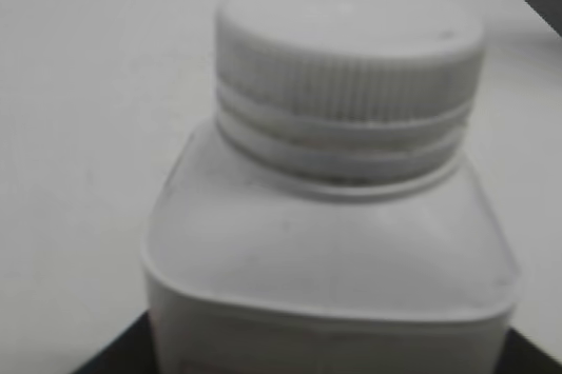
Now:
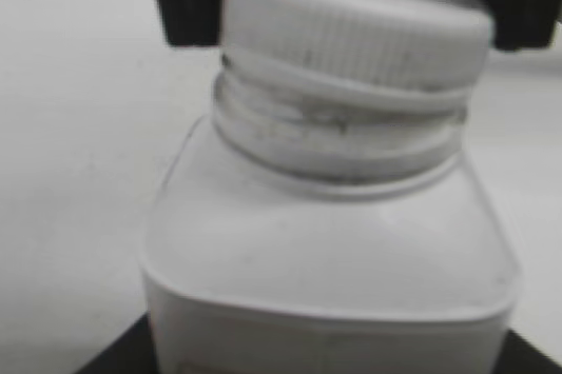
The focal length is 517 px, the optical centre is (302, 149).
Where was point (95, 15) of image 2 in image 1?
[87, 9]
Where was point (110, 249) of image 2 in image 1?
[107, 253]
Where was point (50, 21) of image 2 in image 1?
[41, 15]
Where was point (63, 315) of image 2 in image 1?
[61, 321]
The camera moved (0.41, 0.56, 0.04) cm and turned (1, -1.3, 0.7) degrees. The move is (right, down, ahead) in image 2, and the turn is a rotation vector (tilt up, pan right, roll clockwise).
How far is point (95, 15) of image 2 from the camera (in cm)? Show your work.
Same point in image 1: (87, 9)
Lens distortion: small
Without the rotation = (87, 9) rotated by (-1, 1.3, -0.7) degrees = (100, 22)
Shift in y = 22 - 15 = 7 px, too small to triangulate
Depth by eye: about 38.5 cm
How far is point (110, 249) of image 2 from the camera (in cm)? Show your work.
Same point in image 1: (107, 253)
Lens distortion: small
Without the rotation = (107, 253) rotated by (-1, 1.3, -0.7) degrees = (121, 264)
Shift in y = 264 - 249 = 15 px
Pixels from centre = 264 - 149 = 115 px
Depth = (focal length * move down - pixels from centre * move ahead) / shift = (517 * 0.56 - 115 * 0.04) / 15 = (289.52 - 4.6) / 15 = 284.92 / 15 = 19.0 cm
